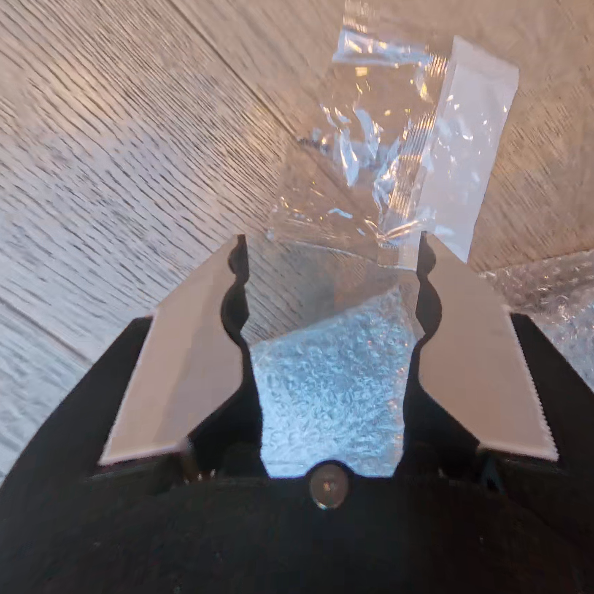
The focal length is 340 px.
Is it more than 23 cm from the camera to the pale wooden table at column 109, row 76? no
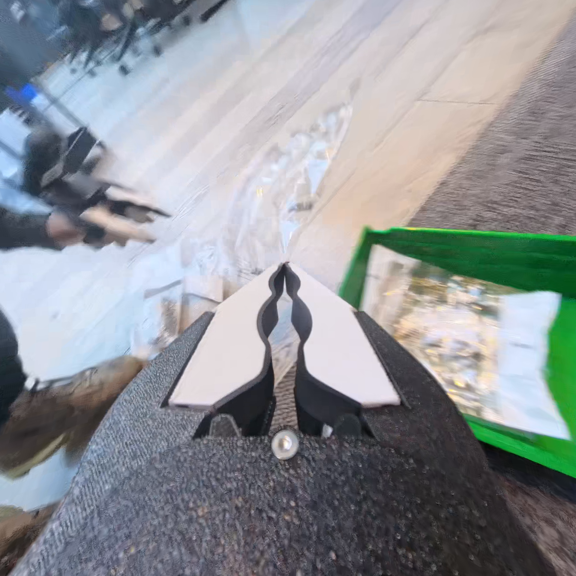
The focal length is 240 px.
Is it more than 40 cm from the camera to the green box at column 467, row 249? no
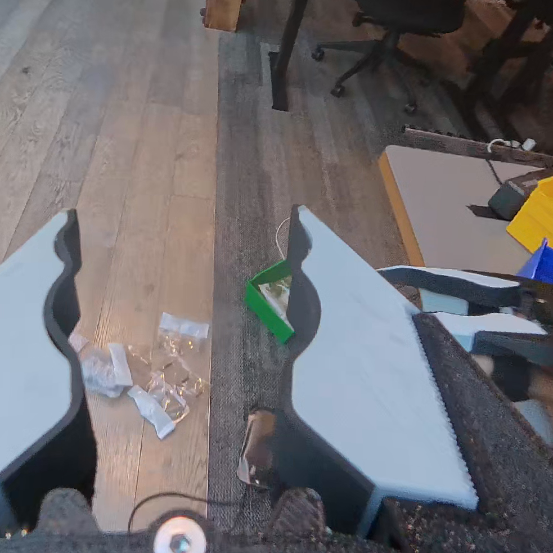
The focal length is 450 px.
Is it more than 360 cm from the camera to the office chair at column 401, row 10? no
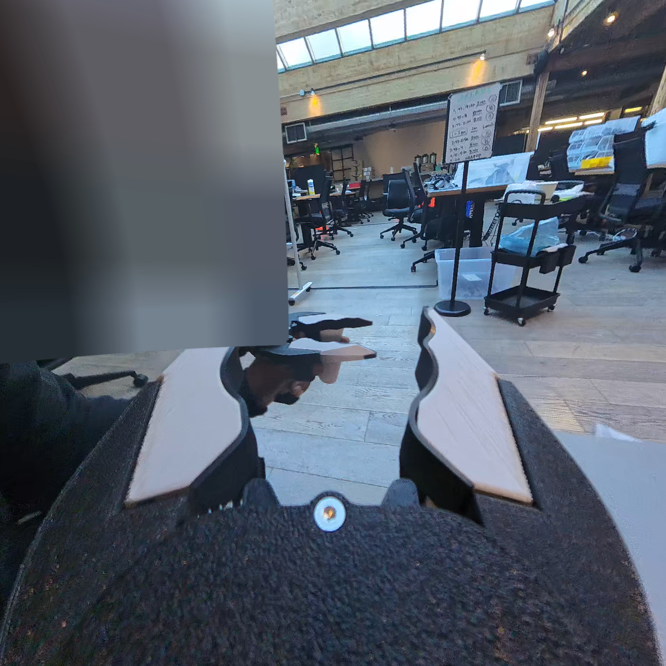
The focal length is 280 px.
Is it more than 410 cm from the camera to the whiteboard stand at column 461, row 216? no
